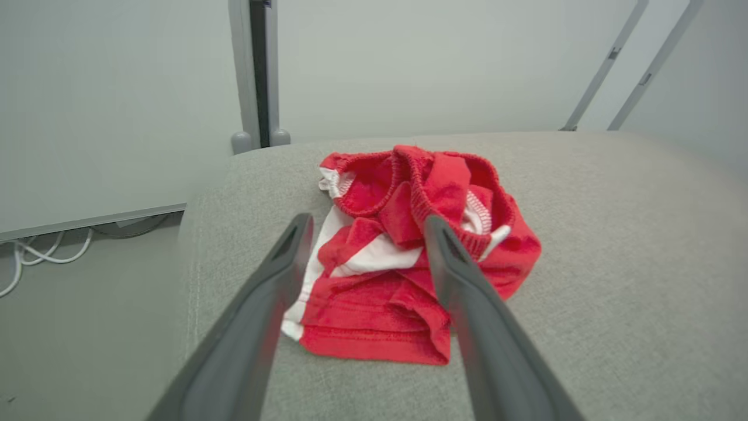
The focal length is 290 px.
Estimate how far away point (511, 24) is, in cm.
66.1
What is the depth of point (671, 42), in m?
0.73
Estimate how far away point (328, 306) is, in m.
0.18
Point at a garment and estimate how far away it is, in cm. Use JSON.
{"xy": [367, 314], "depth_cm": 17.9}
